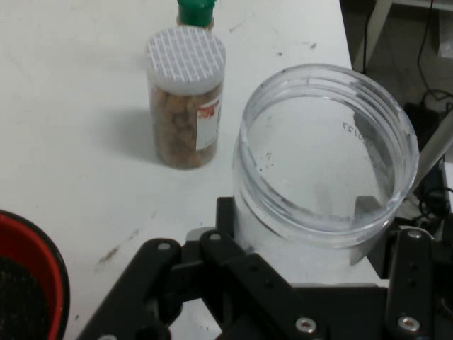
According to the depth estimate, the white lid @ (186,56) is 33 cm from the camera.
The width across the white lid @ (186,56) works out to 6 cm.
